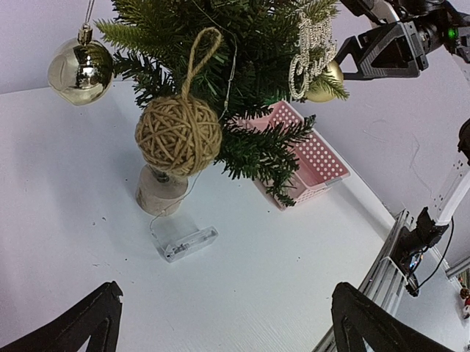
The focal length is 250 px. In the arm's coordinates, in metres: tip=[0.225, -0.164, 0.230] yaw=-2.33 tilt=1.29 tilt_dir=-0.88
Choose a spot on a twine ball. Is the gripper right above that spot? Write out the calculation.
Twine ball: pixel (178, 131)
Where the gripper would land: (148, 346)
Gap right in the image ≈ -0.035 m, after correcting for the viewing angle (in raw pixels, the point is right of the landing spot)
Gap up in the image ≈ 0.084 m
Image right, in the arm's axes = (cos(yaw), sin(yaw)) = (cos(-2.33), sin(-2.33)) = (-0.688, -0.725)
Image up, in the arm's axes = (-sin(yaw), cos(yaw)) = (0.725, -0.688)
Move = gap right × image right + gap up × image up = -0.035 × (-0.688, -0.725) + 0.084 × (0.725, -0.688) = (0.085, -0.032) m
New position = tip + move = (0.225, -0.164) + (0.085, -0.032) = (0.310, -0.196) m
Distance to move = √(0.085² + (-0.032)²) = 0.091 m
Lined up (within 0.02 m)? 0.091 ≥ 0.02, so no
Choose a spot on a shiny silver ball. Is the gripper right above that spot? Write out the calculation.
Shiny silver ball: pixel (81, 69)
Where the gripper would land: (148, 346)
Gap right in the image ≈ -0.121 m
Gap up in the image ≈ 0.130 m
Image right, in the arm's axes = (cos(yaw), sin(yaw)) = (cos(-2.33), sin(-2.33)) = (-0.688, -0.725)
Image up, in the arm's axes = (-sin(yaw), cos(yaw)) = (0.725, -0.688)
Move = gap right × image right + gap up × image up = -0.121 × (-0.688, -0.725) + 0.130 × (0.725, -0.688) = (0.177, -0.002) m
New position = tip + move = (0.225, -0.164) + (0.177, -0.002) = (0.402, -0.166) m
Distance to move = √(0.177² + (-0.002)²) = 0.177 m
Lined up (within 0.02 m)? 0.177 ≥ 0.02, so no
